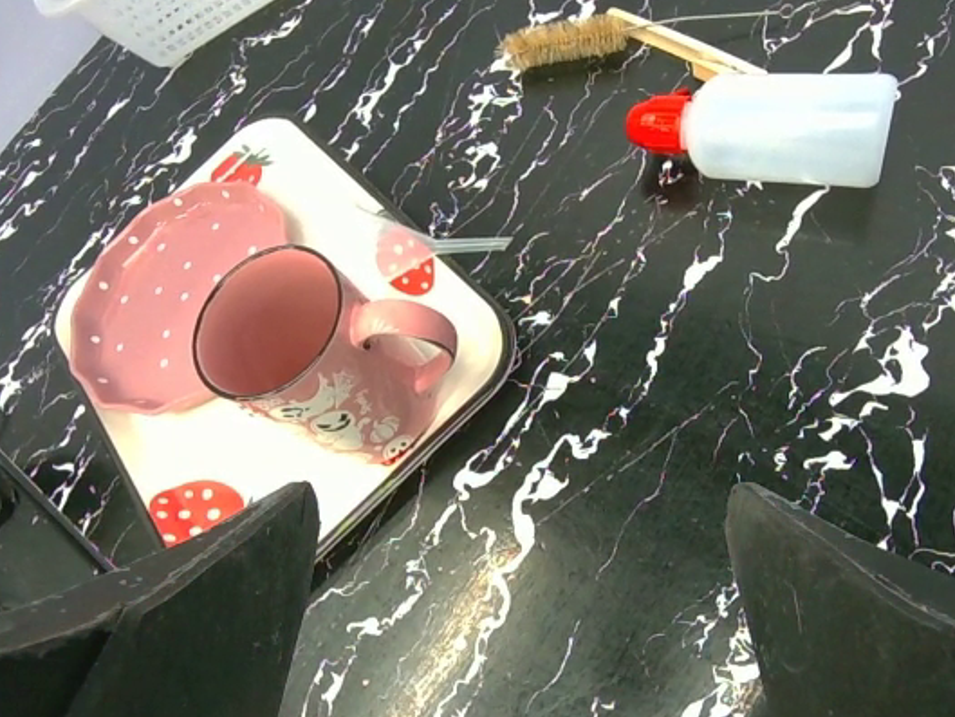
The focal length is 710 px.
<question>If the translucent bottle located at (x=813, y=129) were picked up and set down at the red cap located at (x=656, y=118), which way would it have moved across the image: left or right?</question>
<answer>left</answer>
<question>Is 19 centimeters of forward travel enough to carry the fingertips beyond the point where they line up with the red cap located at (x=656, y=118)? Answer yes or no.</question>
<answer>no</answer>
<question>Would the fingertips stop short of being level with the translucent bottle if the gripper moved 19 centimeters the way it points? Answer yes or no.</question>
<answer>yes</answer>
